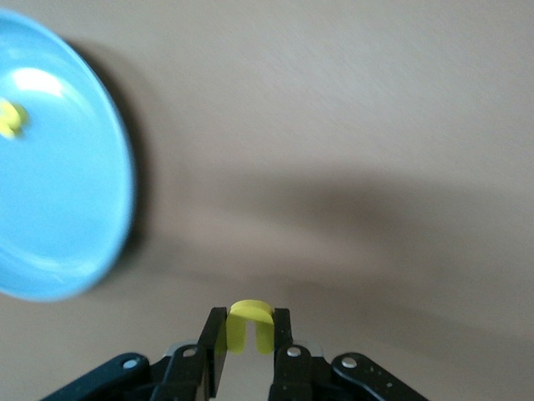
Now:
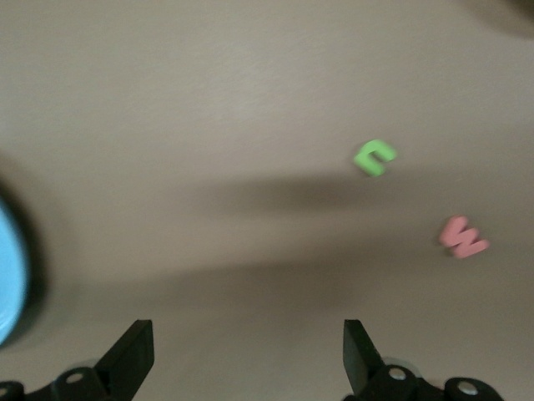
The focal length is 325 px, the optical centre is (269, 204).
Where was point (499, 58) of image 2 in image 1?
out of view
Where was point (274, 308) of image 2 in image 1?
[401, 365]
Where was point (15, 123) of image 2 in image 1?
[164, 34]
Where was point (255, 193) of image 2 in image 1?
[440, 214]
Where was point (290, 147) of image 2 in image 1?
[520, 169]
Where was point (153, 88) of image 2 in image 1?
[356, 33]
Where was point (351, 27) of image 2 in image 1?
out of view
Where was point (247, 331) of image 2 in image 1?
hidden
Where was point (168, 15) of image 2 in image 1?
out of view
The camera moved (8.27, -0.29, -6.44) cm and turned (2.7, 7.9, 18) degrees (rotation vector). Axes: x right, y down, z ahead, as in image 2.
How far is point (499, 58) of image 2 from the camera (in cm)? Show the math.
Same point in image 1: out of view, so can't triangulate
Depth ≈ 23.6 cm
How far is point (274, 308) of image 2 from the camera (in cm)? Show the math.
Same point in image 1: (401, 365)
Lens distortion: small
Corrected for the turn = (401, 365) rotated by (-2.7, -7.9, -18) degrees = (397, 334)
Shift in x = 397 - 274 = 123 px
Pixels from centre = 397 - 269 = 128 px
Depth = (focal length × move right - pixels from centre × move ahead) / shift = (325 × 8.27 - 128 × (-6.44)) / 123 = (2687.75 - (-824.32)) / 123 = 3512.07 / 123 = 28.6 cm
